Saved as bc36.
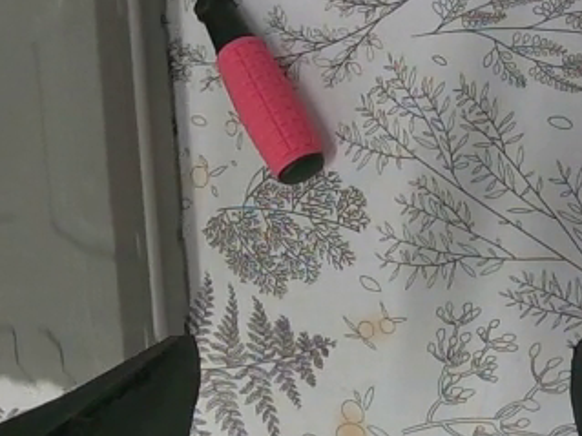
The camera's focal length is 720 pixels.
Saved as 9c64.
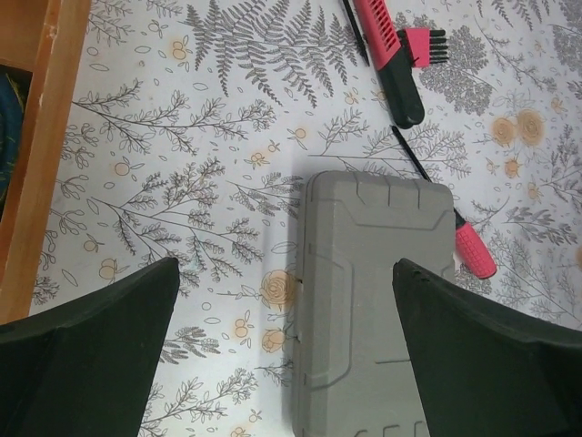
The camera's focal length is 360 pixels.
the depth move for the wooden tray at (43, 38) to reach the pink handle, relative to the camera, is farther
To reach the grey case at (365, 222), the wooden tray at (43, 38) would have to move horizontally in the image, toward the right.
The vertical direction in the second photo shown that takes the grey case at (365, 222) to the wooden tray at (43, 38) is up.
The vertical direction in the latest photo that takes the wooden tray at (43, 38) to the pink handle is down.
